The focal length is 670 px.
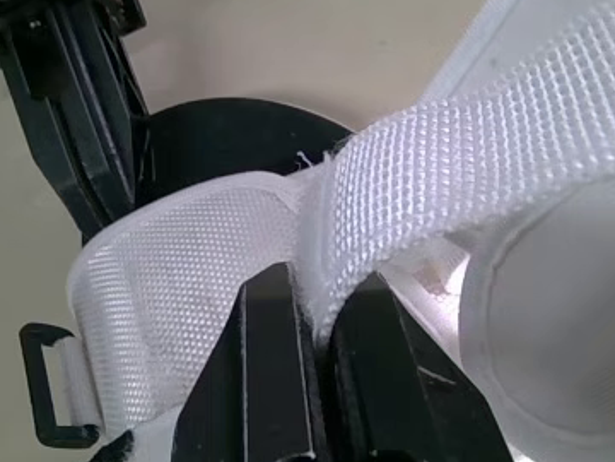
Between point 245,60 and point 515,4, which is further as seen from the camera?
point 245,60

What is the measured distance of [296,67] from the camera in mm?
209

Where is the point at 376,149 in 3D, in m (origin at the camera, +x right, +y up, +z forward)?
(0.008, 0.009, 0.077)

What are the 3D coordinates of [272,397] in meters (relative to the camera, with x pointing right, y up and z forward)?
(-0.004, -0.017, 0.066)

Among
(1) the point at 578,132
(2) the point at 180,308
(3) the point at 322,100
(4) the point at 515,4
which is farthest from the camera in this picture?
(3) the point at 322,100

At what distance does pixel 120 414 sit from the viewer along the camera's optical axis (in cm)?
14.6

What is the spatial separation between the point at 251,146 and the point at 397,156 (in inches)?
4.24

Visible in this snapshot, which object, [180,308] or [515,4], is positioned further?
[180,308]

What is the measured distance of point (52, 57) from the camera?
0.17 metres

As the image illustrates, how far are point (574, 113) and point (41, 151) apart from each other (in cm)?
14.1

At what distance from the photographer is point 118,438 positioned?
0.14 m

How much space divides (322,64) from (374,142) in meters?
0.14

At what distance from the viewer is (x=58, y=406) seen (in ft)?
0.50

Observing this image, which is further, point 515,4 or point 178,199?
point 178,199

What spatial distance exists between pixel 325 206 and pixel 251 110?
0.11m

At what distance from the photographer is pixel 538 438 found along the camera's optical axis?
108 millimetres

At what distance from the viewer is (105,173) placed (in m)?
0.17

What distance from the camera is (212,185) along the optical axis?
0.15 m

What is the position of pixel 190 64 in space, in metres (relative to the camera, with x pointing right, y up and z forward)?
(-0.039, 0.056, 0.221)

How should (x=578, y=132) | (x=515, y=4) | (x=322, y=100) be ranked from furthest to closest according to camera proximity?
(x=322, y=100) > (x=515, y=4) > (x=578, y=132)

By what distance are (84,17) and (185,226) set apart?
6.7cm

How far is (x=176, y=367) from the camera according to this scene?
13.6cm

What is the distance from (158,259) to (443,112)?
88 mm
